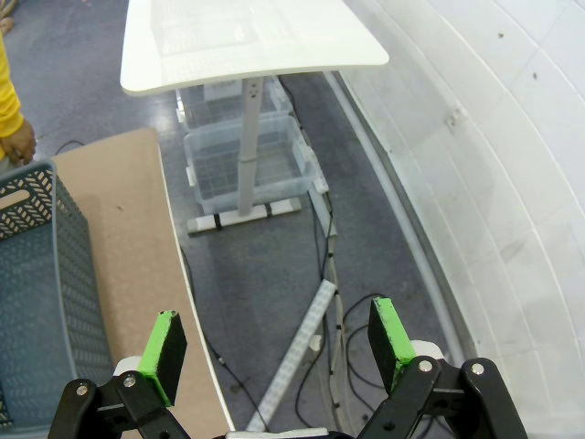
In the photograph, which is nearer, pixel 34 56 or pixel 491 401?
pixel 491 401

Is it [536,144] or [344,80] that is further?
[344,80]

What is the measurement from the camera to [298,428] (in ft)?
3.651

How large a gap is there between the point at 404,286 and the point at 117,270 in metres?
1.251

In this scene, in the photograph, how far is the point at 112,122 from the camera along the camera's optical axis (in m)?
1.547

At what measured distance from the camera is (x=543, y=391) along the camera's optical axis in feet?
2.741

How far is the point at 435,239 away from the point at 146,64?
4.238ft

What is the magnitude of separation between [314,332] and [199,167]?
893 millimetres

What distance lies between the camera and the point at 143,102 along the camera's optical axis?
5.356ft

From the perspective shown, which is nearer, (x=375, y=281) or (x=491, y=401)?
(x=491, y=401)

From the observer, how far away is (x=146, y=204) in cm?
44.3

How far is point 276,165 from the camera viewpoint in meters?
1.576

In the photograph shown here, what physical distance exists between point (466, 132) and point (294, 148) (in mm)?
791

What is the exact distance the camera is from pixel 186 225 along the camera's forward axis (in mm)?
1382

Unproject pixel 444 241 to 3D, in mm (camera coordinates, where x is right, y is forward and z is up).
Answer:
(652, 1327, -57)

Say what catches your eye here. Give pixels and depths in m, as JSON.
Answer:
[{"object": "white side table", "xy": [246, 41], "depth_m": 0.629}]

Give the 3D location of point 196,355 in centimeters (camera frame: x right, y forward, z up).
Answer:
(-11.6, 37.3, -15.4)

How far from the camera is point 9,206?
0.338 m
